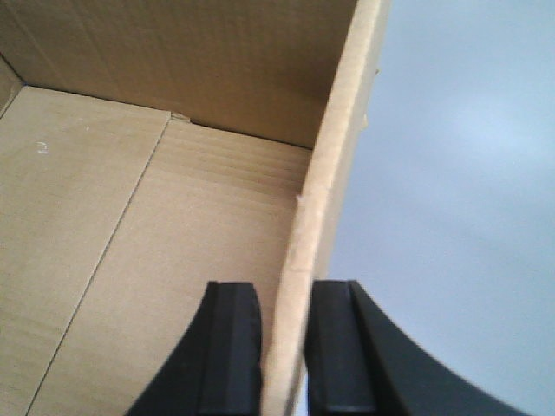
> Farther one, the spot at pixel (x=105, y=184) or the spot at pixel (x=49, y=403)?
The spot at pixel (x=105, y=184).
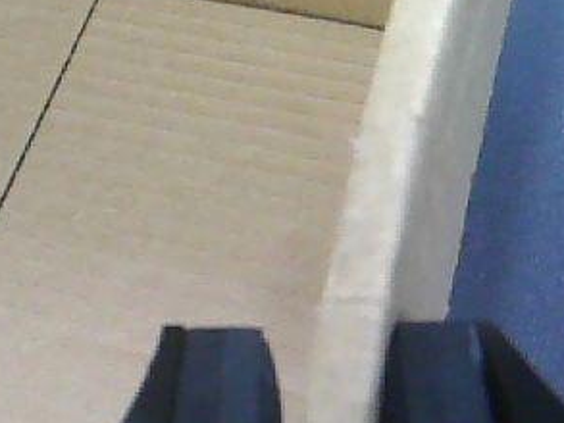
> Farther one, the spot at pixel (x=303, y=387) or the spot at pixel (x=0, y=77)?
The spot at pixel (x=0, y=77).
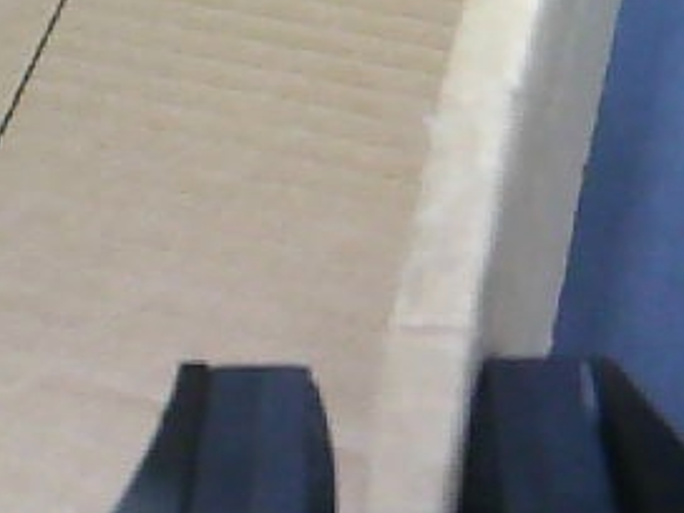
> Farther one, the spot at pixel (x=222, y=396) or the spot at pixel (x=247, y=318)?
The spot at pixel (x=247, y=318).
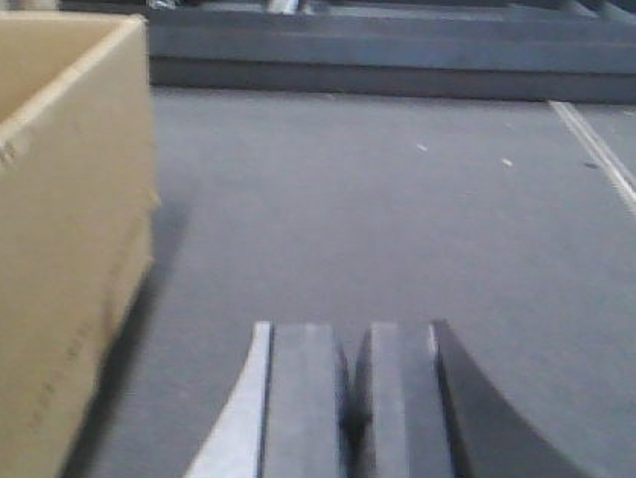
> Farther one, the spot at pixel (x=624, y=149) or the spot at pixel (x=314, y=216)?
The spot at pixel (x=624, y=149).
